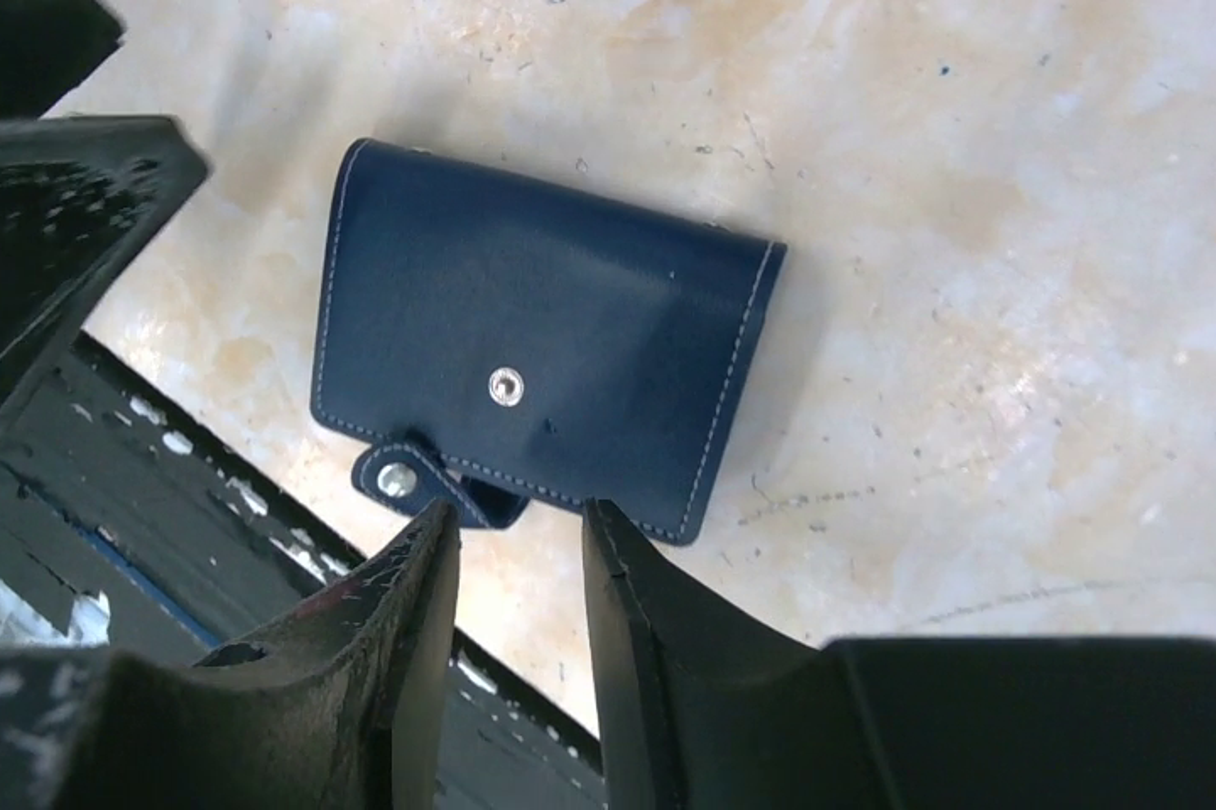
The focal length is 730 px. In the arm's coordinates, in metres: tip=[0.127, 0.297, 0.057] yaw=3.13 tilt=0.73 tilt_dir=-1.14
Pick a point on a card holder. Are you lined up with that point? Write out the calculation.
Card holder: pixel (544, 313)
Going straight down, the gripper lands at: (569, 470)
Offset right in the image: about -0.005 m
Offset up in the image: about 0.037 m
Image right, in the arm's axes = (cos(yaw), sin(yaw)) = (cos(3.13), sin(3.13)) = (-1.000, 0.012)
Image up, in the arm's axes = (-sin(yaw), cos(yaw)) = (-0.012, -1.000)
Move = offset right * image right + offset up * image up = -0.005 * (-1.000, 0.012) + 0.037 * (-0.012, -1.000) = (0.005, -0.037) m
Goal = tip + move = (0.127, 0.297) + (0.005, -0.037) = (0.132, 0.260) m
Distance to move = sqrt(0.005^2 + (-0.037)^2) = 0.037 m
Lined up (within 0.02 m)? 0.037 >= 0.02, so no
